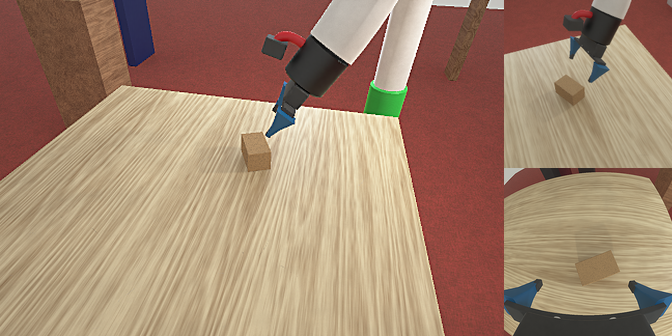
Operator: Please compare the box near (597, 268) and the surface at (517, 259) and say which is nearer to the camera.
Robot: the box near (597, 268)
Operator: Give the range difference of the surface at (550, 207) relative to the surface at (638, 255).
Robot: 7.9 cm
Operator: Identify whichever of the surface at (571, 240) and the surface at (616, 284) lies farther from the camera.
Robot: the surface at (571, 240)
Operator: distance from the surface at (616, 284) to the box near (597, 268)?
Robot: 6.3 cm
Operator: If I'm looking through this camera, how far away is the surface at (554, 198)?
Robot: 28.1 cm
Operator: Straight-line distance, the surface at (571, 240) to the surface at (602, 300)?
Robot: 15.3 cm
